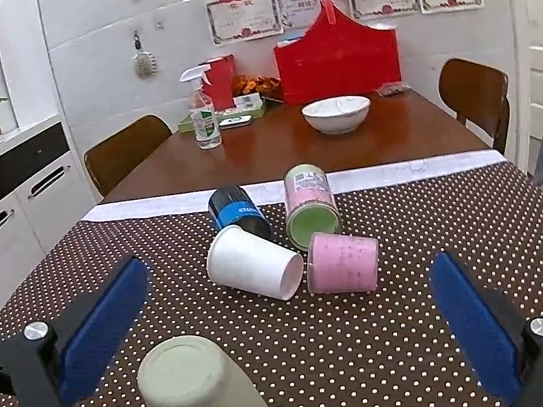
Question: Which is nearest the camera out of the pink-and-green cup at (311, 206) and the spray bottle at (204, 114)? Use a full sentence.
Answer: Weighing the pink-and-green cup at (311, 206) against the spray bottle at (204, 114) for camera distance, the nearer is the pink-and-green cup.

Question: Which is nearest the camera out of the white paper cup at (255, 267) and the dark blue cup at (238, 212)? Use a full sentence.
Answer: Weighing the white paper cup at (255, 267) against the dark blue cup at (238, 212) for camera distance, the nearer is the white paper cup.

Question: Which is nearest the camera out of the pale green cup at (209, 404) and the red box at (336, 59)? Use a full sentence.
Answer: Weighing the pale green cup at (209, 404) against the red box at (336, 59) for camera distance, the nearer is the pale green cup.

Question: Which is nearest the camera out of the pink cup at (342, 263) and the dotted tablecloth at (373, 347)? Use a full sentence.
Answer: Weighing the pink cup at (342, 263) against the dotted tablecloth at (373, 347) for camera distance, the nearer is the dotted tablecloth.

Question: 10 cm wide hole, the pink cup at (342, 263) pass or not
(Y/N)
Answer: Y

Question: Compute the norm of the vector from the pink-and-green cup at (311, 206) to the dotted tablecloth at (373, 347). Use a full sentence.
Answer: Measured point to point, the pink-and-green cup at (311, 206) and the dotted tablecloth at (373, 347) are 18.9 cm apart.

